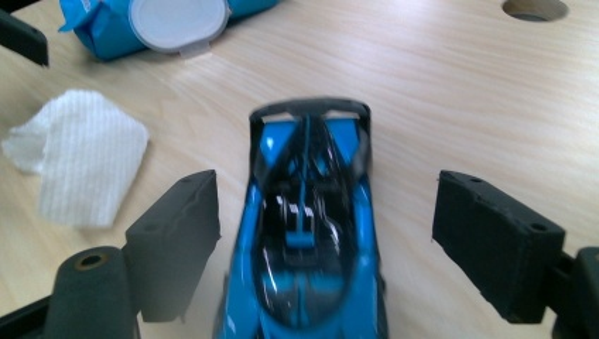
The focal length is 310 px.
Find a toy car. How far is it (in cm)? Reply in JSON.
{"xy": [304, 283], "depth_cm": 12.0}
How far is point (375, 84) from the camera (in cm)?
23.0
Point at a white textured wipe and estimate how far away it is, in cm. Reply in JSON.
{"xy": [78, 144], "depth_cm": 17.3}
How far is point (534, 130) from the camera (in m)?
0.185
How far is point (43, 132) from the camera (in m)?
0.198
